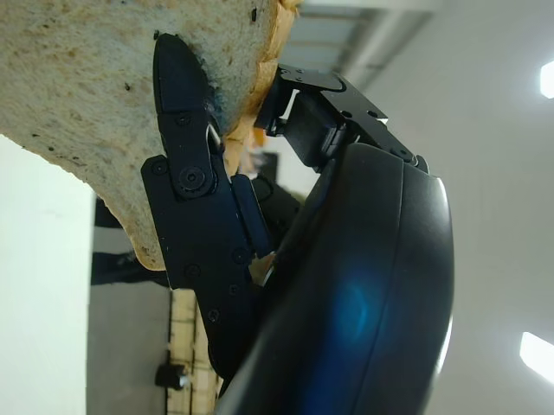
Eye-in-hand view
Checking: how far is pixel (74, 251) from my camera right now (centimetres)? 49.9 centimetres
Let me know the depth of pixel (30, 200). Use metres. 0.400 metres
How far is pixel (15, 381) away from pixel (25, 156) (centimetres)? 34.2 centimetres
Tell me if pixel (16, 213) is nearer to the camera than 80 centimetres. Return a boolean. True
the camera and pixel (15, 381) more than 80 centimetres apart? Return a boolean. False
